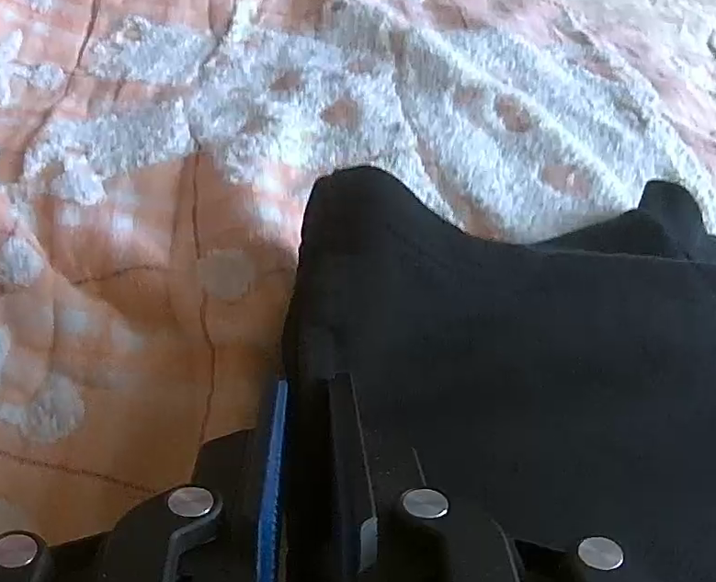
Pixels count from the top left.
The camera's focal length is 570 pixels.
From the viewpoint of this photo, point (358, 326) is 146 millimeters away.
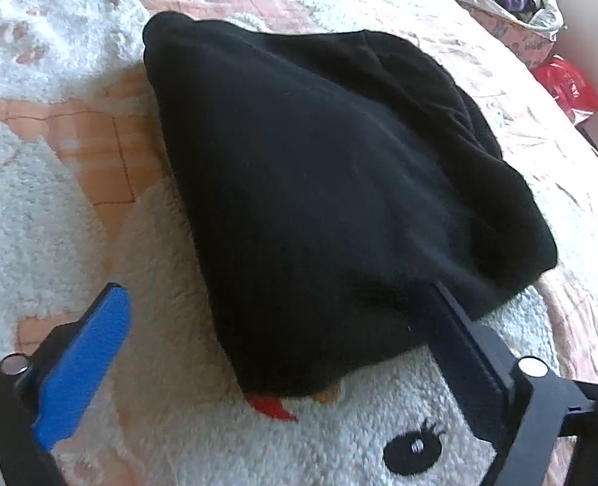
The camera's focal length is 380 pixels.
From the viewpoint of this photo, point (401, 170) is 181 millimeters away.
